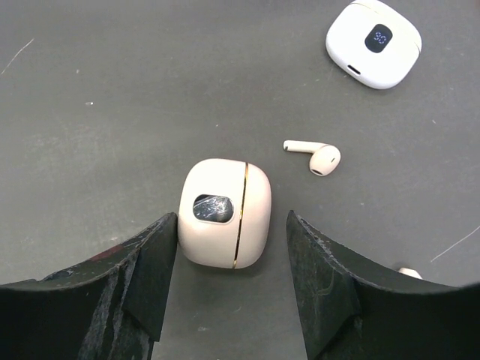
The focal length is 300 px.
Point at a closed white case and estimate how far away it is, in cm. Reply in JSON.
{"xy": [374, 44], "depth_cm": 16.4}
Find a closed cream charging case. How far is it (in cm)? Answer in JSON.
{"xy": [226, 214], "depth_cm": 13.6}
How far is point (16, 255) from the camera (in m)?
0.147
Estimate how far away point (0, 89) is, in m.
0.161
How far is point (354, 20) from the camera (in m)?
0.168
